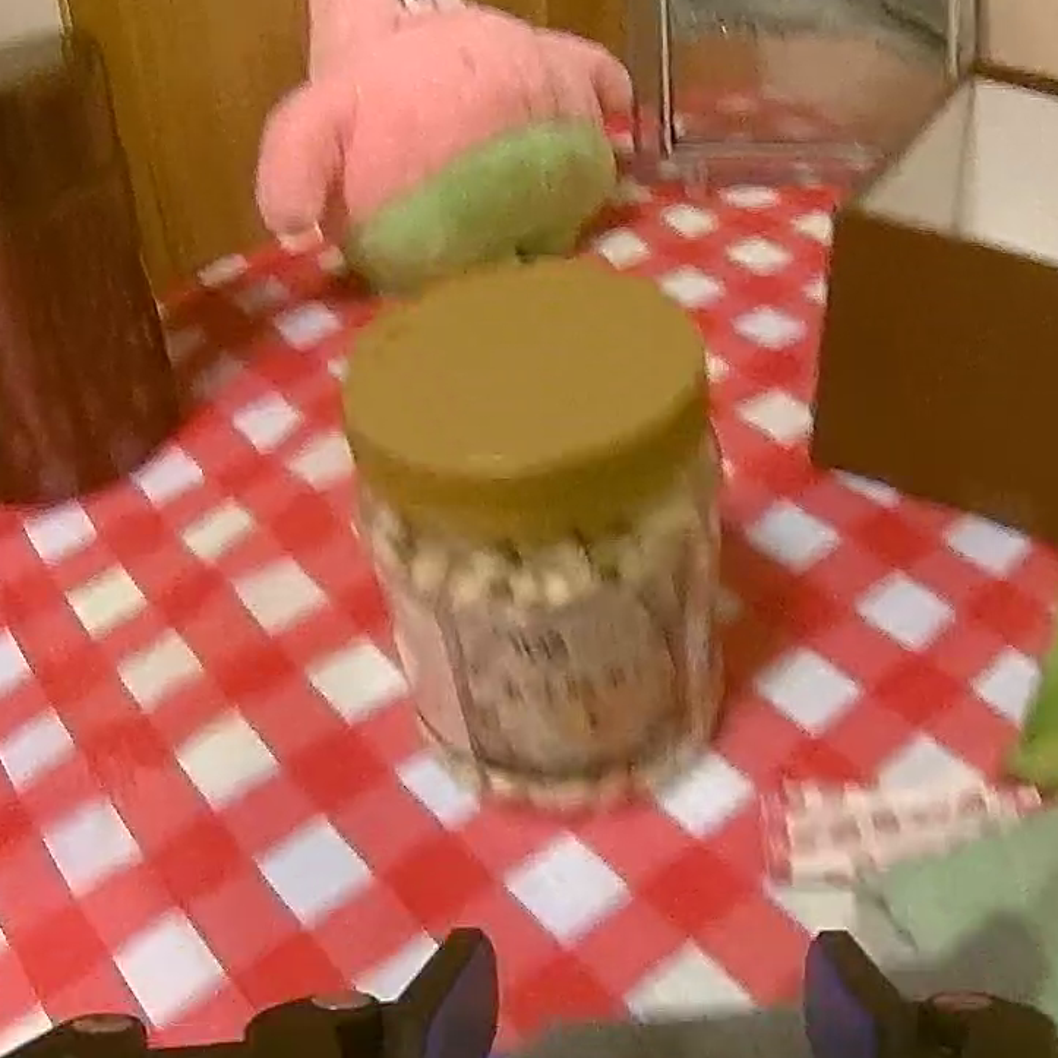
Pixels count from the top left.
1. Is the brown canister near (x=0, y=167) closer to the right or left edge of the photo?
left
2. Suppose someone exchanges the positions of the jar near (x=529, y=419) and the brown canister; where would the brown canister sit relative to the jar in the photo, left or right?
right
